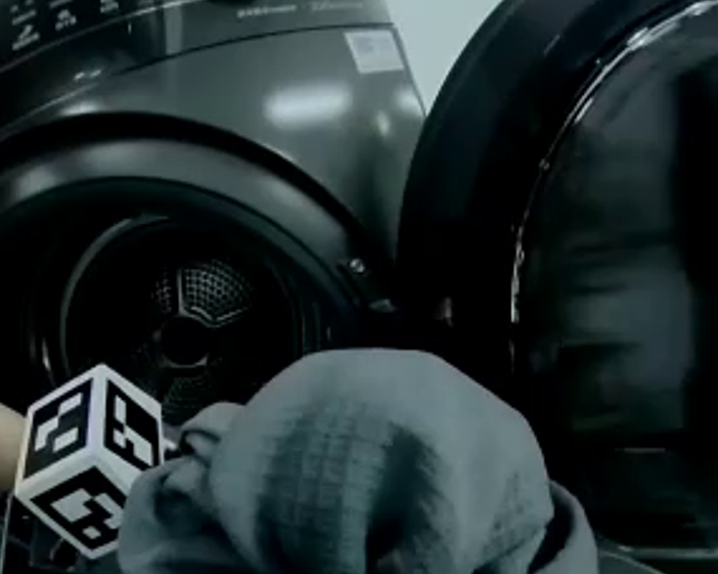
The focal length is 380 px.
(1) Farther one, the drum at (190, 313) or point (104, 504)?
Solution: The drum at (190, 313).
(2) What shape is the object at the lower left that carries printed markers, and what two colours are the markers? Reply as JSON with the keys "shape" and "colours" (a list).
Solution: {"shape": "cube", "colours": ["black", "white"]}
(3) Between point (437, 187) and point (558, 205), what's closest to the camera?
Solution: Point (558, 205).
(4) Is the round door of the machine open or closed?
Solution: The round door is open.
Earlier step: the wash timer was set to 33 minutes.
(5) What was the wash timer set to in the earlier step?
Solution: 33 minutes
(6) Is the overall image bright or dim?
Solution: Dim, with dark shadows
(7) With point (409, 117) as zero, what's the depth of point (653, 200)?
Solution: -13.3 cm.
